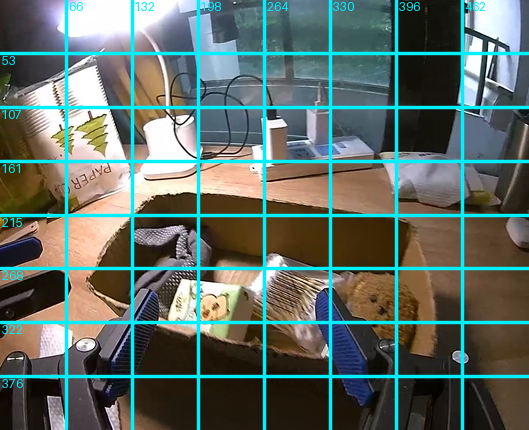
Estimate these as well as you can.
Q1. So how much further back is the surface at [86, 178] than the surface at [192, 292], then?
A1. Approx. 0.139 m.

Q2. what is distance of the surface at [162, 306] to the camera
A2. Approx. 0.202 m.

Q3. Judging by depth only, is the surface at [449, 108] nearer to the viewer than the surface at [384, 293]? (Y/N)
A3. N.

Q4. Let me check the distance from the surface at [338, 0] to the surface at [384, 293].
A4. Approx. 0.495 m.

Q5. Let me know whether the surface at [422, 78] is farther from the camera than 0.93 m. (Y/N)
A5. N.

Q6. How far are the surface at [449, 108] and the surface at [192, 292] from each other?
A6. Approx. 0.532 m.

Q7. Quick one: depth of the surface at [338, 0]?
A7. Approx. 0.365 m.

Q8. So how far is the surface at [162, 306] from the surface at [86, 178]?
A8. Approx. 0.270 m.

